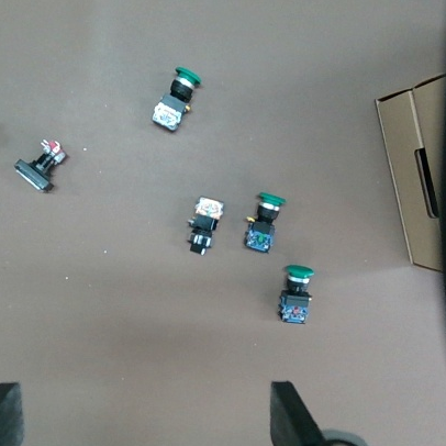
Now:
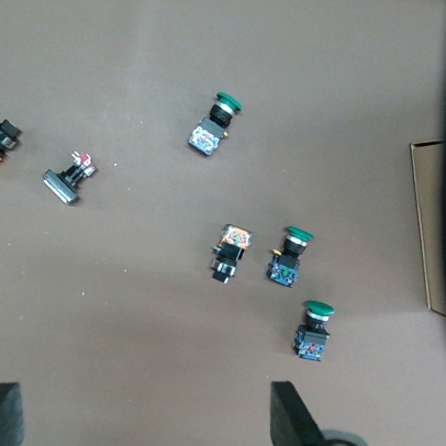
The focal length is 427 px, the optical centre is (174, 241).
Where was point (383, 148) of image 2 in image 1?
[348, 107]
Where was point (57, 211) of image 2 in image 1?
[33, 199]
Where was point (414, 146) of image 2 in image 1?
[379, 101]
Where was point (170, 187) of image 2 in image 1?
[140, 165]
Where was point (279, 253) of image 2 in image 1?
[253, 220]
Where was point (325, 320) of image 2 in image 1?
[306, 282]
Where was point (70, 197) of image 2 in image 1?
[43, 184]
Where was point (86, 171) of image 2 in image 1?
[56, 158]
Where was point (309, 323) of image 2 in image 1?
[290, 287]
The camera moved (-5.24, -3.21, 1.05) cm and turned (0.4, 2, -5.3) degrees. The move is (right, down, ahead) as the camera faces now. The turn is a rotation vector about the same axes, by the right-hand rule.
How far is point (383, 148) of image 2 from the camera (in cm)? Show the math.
Same point in image 1: (348, 107)
Lens distortion: small
Corrected for the turn = (348, 107) rotated by (-0.4, -2, 5.3) degrees = (342, 128)
Parallax in x = 342 - 383 = -41 px
Pixels from centre = 342 - 174 = 168 px
Depth = (focal length * move right - pixels from centre * move ahead) / parallax = (427 * (-5.24) - 168 * 1.05) / (-41) = (-2237.48 - 176.4) / (-41) = -2413.88 / (-41) = 58.9 cm
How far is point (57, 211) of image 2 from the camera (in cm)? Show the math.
Same point in image 1: (33, 199)
Lens distortion: small
Corrected for the turn = (33, 199) rotated by (-0.4, -2, 5.3) degrees = (21, 188)
Parallax in x = 21 - 57 = -36 px
Pixels from centre = 21 - 174 = -153 px
Depth = (focal length * move right - pixels from centre * move ahead) / parallax = (427 * (-5.24) - (-153) * 1.05) / (-36) = (-2237.48 - (-160.65)) / (-36) = -2076.83 / (-36) = 57.7 cm
